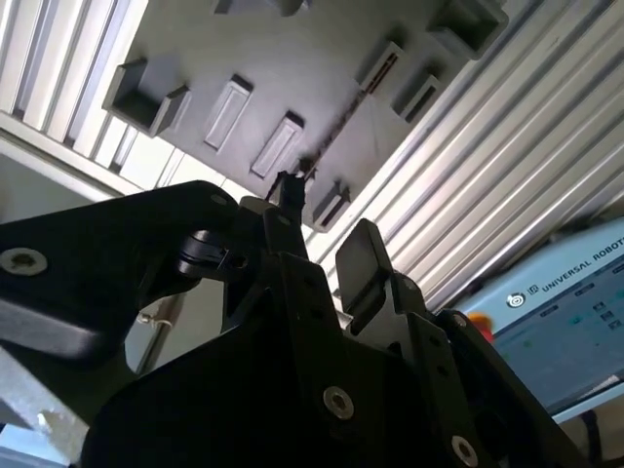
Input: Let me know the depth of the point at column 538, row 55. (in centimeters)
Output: 28.2
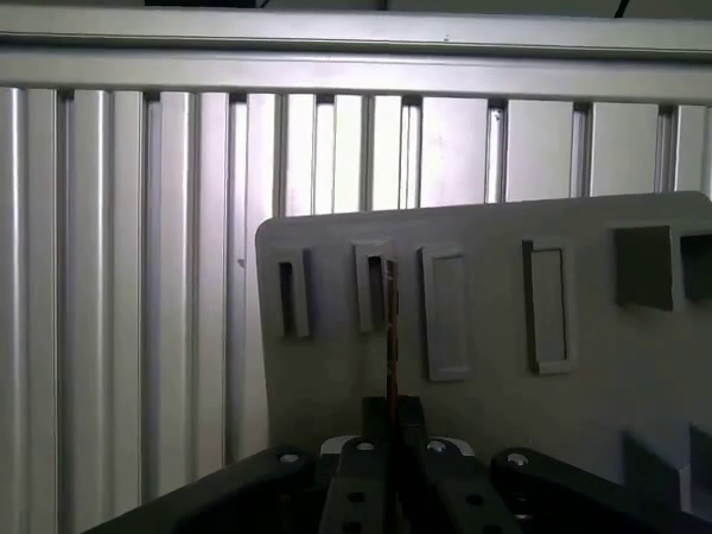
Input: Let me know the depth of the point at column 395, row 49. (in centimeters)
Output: 21.4
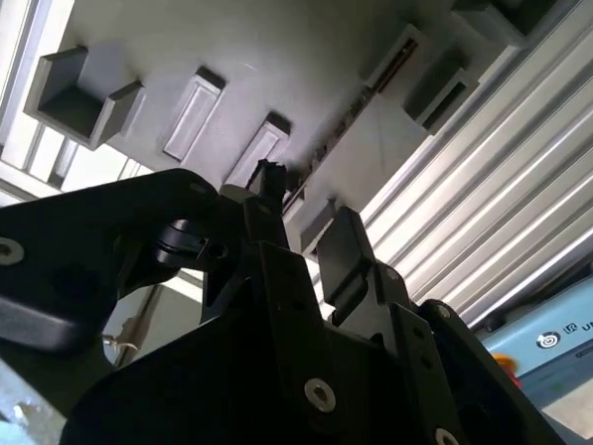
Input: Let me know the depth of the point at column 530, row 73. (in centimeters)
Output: 23.2
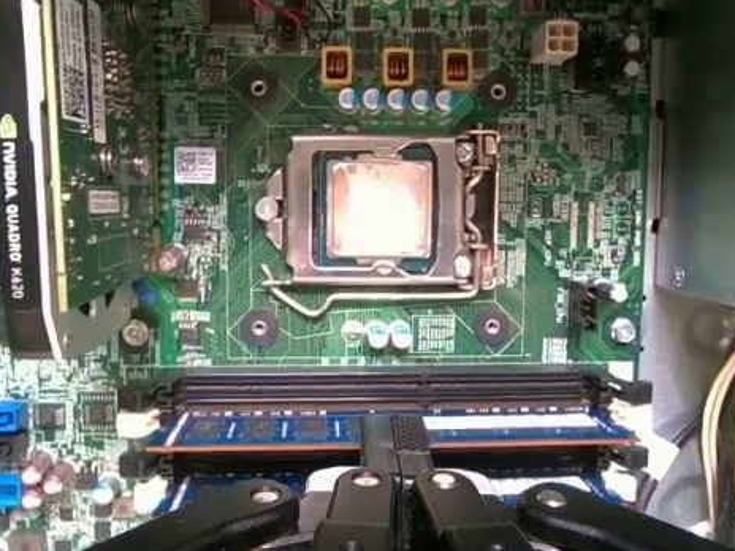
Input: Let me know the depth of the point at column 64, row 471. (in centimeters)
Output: 19.9
